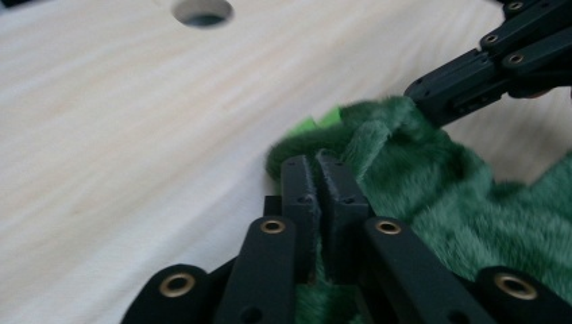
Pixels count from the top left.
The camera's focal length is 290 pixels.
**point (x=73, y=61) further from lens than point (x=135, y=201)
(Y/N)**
Y

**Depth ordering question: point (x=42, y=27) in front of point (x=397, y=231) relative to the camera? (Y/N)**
N

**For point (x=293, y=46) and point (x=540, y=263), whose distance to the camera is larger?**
Point (x=293, y=46)

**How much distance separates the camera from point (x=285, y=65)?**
22.1 centimetres

